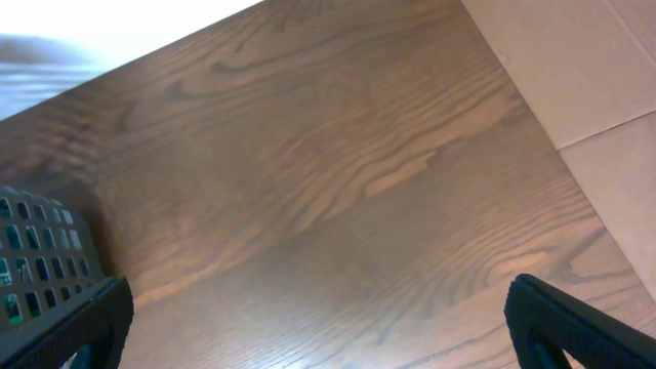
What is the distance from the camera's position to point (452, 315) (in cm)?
44.2

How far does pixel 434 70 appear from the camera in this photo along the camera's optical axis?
49.8 centimetres

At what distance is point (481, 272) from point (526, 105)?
0.25 meters

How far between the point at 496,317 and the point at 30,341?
19.53 inches

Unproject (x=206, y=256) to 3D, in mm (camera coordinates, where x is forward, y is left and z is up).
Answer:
(464, 166, -103)

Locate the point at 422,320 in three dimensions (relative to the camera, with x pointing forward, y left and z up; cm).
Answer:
(44.2, -13.1, -18.3)

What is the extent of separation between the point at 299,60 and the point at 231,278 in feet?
1.10

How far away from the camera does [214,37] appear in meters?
0.52

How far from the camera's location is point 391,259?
456 mm

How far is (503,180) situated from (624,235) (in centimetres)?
17.4

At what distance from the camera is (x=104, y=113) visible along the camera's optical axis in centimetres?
50.4

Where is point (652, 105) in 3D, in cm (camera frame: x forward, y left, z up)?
(37.4, -37.0, 8.8)

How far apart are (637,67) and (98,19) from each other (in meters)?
0.64

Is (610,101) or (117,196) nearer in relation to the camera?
(610,101)

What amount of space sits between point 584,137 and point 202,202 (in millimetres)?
522

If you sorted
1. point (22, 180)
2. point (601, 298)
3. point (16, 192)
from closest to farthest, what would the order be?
point (16, 192) → point (601, 298) → point (22, 180)

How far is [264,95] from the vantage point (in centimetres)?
50.0

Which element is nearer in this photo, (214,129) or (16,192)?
(16,192)

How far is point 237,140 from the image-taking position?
490 mm

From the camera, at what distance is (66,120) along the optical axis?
19.84 inches

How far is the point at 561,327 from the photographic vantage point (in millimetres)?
73

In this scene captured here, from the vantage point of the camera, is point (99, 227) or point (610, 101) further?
point (99, 227)

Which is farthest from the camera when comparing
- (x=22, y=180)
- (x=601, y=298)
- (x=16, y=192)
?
(x=22, y=180)
